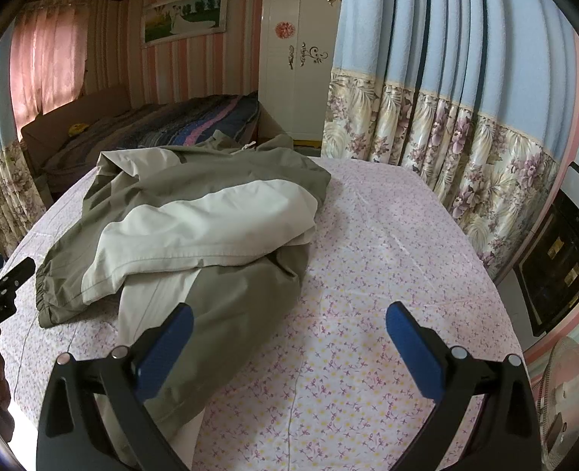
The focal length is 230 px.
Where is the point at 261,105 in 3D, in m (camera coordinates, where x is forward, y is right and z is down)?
(2.465, -0.327, -1.540)

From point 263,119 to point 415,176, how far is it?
2.45 m

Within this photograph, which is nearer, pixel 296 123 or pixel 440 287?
pixel 440 287

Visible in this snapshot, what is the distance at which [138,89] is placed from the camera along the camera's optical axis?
2.66m

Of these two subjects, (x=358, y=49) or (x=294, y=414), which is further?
(x=358, y=49)

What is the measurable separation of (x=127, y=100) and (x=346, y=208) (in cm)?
420.6

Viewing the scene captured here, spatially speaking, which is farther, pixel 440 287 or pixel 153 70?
pixel 153 70

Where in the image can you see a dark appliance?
(554,259)

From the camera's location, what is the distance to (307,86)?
2280mm

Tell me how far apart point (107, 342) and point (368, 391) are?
11.55 inches

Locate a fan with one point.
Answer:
[561,395]

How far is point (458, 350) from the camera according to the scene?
6.3 cm

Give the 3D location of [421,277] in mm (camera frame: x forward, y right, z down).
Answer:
(294, 188, 60)

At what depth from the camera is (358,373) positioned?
203 mm

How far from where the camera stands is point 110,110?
2393mm

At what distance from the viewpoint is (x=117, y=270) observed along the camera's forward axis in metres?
0.18

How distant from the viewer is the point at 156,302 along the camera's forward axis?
18.2 centimetres

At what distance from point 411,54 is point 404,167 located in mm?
340

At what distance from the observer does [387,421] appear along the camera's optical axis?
15.9 cm

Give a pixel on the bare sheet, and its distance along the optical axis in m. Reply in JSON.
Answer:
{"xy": [383, 251], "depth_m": 0.333}
